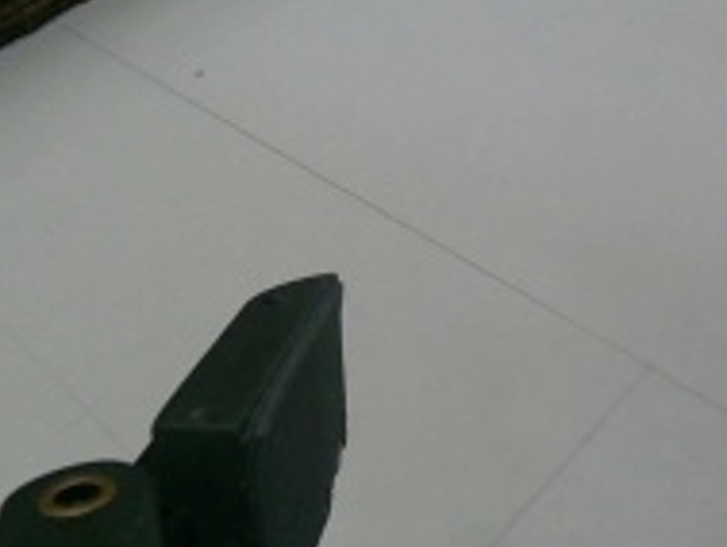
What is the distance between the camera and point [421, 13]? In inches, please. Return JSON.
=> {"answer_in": 12.1}
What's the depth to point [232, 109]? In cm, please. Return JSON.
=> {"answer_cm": 29.2}
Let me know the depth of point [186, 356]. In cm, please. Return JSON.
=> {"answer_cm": 22.4}
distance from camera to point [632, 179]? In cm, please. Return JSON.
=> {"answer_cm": 22.7}
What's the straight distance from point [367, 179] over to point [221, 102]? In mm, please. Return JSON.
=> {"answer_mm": 72}
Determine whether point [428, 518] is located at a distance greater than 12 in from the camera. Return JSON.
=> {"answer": false}
